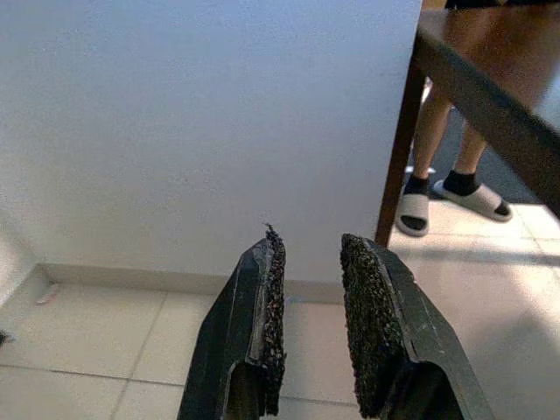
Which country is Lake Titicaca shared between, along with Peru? Lake Titicaca is shared between Peru and Bolivia.
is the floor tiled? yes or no Yes, light tiles.
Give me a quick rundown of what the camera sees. Two dark gripper fingers with rough black inner pads point into the view above a light tiled floor, with a plain pale wall or panel behind them. On the right is a dark brown table with one leg visible. Beyond it are someone's lower legs in dark socks and pale slides.
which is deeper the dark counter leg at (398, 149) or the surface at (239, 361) the dark counter leg at (398, 149)
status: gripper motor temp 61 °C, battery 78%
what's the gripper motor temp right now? 61 °C
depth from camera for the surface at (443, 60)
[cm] 47.5 cm
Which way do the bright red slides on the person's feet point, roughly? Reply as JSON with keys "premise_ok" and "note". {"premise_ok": false, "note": "The slides are not bright red, they are a pale grey or off-white. One points toward the camera and the other off to the right."}
